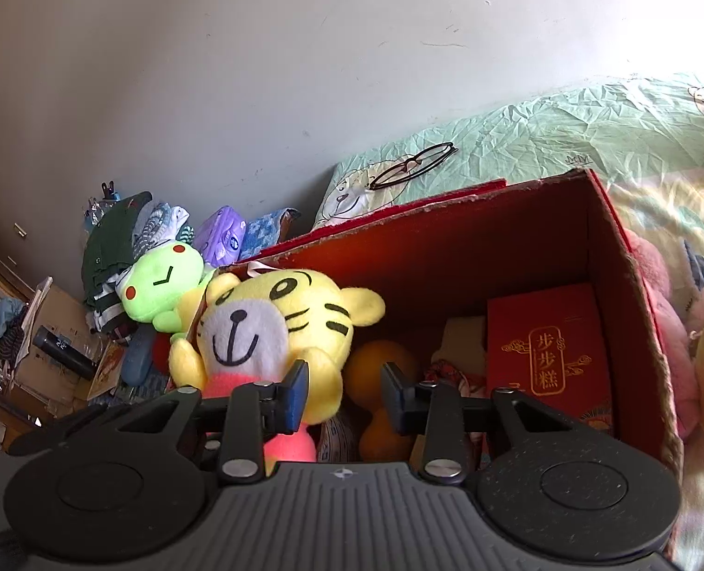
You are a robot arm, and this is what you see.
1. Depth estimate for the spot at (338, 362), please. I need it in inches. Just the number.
8.0
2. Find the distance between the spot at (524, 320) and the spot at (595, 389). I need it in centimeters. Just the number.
7.0
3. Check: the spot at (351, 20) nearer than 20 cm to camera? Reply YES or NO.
NO
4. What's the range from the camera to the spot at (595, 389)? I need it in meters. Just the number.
0.158
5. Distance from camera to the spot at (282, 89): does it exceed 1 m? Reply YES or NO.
NO
